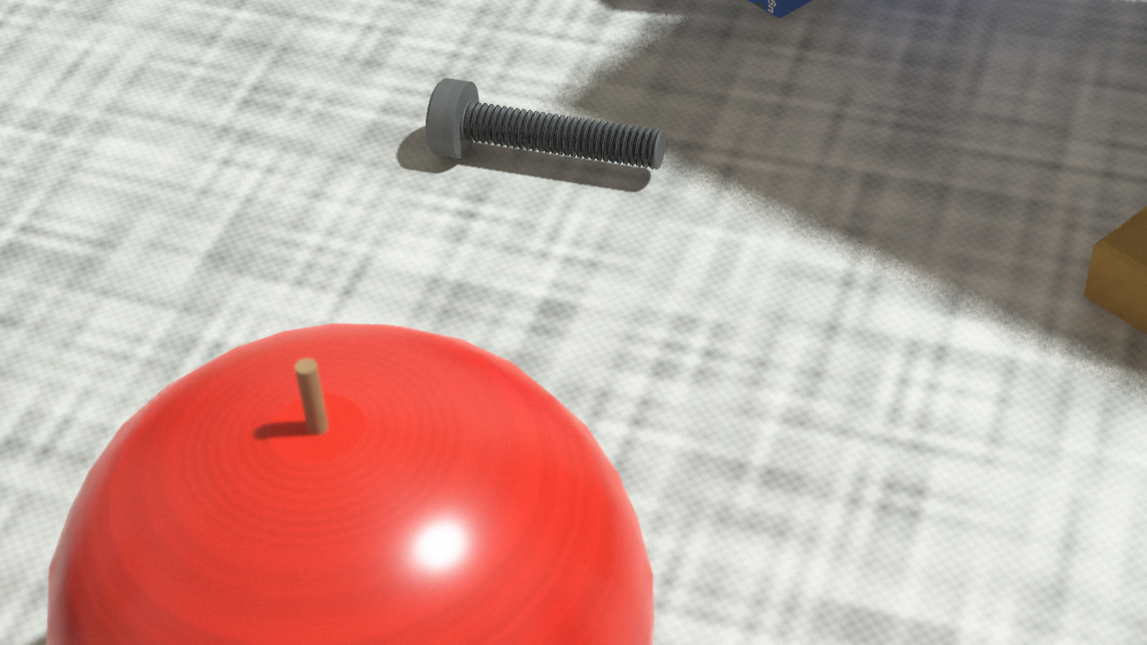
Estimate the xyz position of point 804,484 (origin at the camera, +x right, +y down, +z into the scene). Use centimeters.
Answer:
(3.8, 2.6, 30.7)

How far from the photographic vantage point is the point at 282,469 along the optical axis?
8.54 inches

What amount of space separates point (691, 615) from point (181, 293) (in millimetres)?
119

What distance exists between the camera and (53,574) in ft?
0.76

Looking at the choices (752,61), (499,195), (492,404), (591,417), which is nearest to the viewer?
(492,404)

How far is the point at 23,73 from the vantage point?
15.77 inches

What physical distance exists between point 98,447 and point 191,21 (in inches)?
4.99

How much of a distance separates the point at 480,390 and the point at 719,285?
119 mm

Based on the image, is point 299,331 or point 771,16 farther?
point 771,16

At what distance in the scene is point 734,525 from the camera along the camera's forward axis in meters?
0.30

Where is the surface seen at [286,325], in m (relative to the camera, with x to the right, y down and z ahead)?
(-0.052, 0.001, 0.340)

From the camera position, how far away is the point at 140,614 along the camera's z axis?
0.702 feet

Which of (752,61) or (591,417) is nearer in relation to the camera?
(591,417)

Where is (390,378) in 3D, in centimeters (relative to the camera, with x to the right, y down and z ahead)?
(-2.2, 0.7, 22.8)

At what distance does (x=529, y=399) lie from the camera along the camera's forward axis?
9.26 inches

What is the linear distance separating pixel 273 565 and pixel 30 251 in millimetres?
168

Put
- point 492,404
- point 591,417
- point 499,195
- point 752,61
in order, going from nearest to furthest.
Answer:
1. point 492,404
2. point 591,417
3. point 499,195
4. point 752,61

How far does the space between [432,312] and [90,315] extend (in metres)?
0.06

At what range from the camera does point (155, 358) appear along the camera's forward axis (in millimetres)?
335

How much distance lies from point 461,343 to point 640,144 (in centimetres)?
12.2

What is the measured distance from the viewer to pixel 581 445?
0.772 ft

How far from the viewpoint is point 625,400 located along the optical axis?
12.70 inches

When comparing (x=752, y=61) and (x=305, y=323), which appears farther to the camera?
(x=752, y=61)
